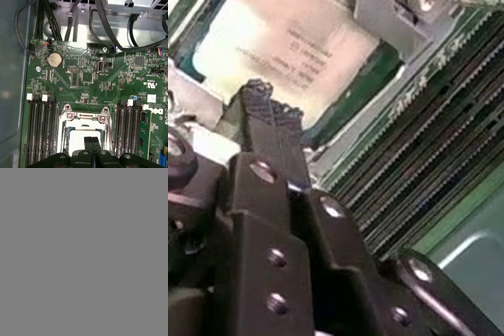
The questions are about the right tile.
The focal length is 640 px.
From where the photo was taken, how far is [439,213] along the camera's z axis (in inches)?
8.97

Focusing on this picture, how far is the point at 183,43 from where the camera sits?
7.08 inches

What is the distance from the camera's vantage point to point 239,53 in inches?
7.11

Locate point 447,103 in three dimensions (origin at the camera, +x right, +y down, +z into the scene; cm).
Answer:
(3.3, -2.0, 20.7)

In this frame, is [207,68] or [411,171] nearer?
[207,68]

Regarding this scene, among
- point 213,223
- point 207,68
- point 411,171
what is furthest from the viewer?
point 411,171

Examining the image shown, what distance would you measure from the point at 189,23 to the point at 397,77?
0.212 feet

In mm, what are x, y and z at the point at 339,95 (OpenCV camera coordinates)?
(1, -21, 192)

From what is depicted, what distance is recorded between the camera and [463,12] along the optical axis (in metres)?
0.191

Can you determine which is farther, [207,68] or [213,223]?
[207,68]

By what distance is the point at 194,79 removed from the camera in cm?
18.3

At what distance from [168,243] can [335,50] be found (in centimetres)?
9.4

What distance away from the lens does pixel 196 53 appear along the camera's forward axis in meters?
0.179

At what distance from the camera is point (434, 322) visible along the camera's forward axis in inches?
4.55

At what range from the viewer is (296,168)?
0.464 feet

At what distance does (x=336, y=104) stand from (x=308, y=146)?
0.017 metres

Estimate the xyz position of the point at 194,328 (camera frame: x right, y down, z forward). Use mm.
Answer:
(-18, 21, 80)

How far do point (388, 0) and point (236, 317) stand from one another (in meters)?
0.128

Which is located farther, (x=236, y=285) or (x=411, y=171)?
(x=411, y=171)

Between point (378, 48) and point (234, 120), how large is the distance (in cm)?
5.7

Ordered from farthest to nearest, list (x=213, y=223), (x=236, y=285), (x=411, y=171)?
(x=411, y=171) → (x=213, y=223) → (x=236, y=285)

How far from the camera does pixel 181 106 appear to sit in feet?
0.617
